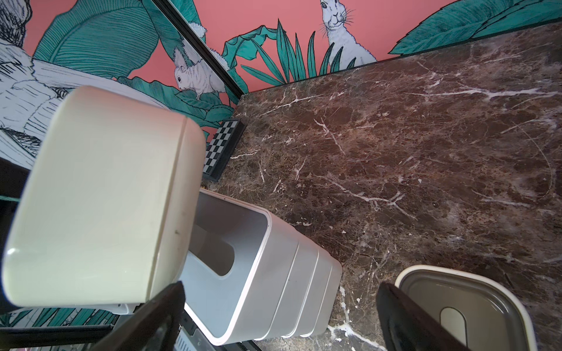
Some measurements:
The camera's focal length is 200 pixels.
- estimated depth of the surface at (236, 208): 0.235 m
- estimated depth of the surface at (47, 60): 0.515 m
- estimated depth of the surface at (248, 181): 0.627 m
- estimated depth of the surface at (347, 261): 0.368 m
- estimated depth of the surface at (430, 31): 0.454 m
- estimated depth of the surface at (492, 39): 0.400 m
